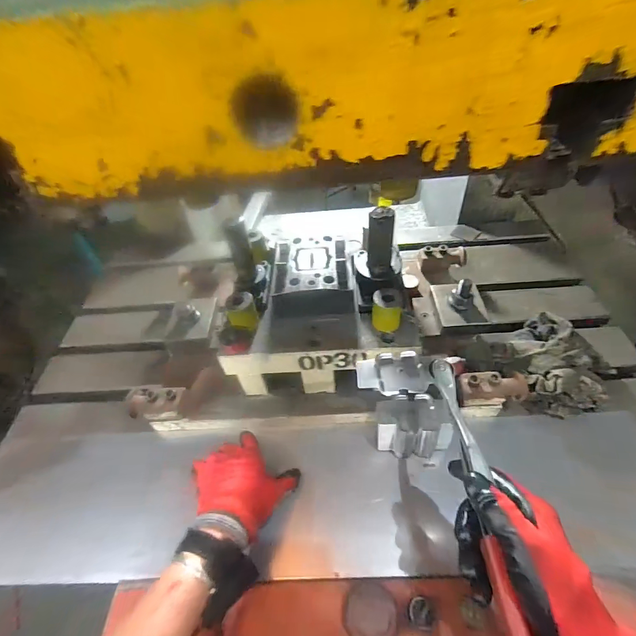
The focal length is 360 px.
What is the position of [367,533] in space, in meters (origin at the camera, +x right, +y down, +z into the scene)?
(0.066, 0.287, 0.476)

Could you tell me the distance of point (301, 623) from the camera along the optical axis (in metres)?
0.42

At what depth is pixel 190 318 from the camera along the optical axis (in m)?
0.65

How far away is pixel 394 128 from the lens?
0.17 meters

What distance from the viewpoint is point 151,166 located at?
18.7 cm

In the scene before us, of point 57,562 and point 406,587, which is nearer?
point 406,587

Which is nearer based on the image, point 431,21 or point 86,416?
point 431,21

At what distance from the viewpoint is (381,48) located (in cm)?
14.9

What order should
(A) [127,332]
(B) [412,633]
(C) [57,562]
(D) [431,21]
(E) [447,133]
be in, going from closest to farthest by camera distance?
(D) [431,21] → (E) [447,133] → (B) [412,633] → (C) [57,562] → (A) [127,332]

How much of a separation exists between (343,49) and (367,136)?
1.46 inches

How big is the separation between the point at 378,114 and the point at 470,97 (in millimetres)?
42

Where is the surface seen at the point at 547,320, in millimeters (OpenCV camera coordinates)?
(408, 4, 635)

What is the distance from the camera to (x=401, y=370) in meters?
0.43

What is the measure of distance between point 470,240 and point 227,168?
0.77m

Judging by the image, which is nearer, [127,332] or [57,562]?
[57,562]

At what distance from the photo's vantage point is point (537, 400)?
0.54 m

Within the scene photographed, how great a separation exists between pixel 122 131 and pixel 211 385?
1.492 ft

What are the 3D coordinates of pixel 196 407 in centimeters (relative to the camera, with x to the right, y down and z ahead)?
(-19.2, 14.2, 56.4)

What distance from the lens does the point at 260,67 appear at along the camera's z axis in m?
0.15

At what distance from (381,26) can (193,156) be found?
10.3 centimetres

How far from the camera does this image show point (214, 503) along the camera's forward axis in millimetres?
403

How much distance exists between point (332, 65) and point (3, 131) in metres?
0.16

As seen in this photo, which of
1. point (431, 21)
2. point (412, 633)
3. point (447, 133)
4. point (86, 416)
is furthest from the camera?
point (86, 416)
